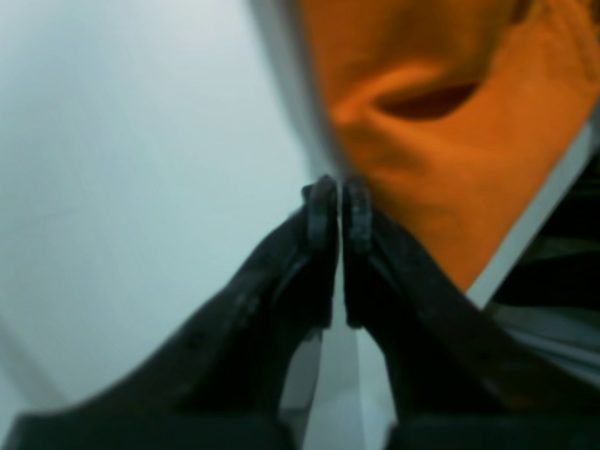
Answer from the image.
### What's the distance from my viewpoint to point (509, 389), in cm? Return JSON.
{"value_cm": 4.5}

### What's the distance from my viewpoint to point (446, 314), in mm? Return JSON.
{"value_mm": 61}

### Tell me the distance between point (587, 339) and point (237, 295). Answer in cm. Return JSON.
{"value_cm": 26.6}

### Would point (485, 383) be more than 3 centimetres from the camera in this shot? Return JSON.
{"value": true}

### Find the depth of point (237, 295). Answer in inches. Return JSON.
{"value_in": 2.8}

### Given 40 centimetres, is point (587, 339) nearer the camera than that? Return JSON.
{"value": true}

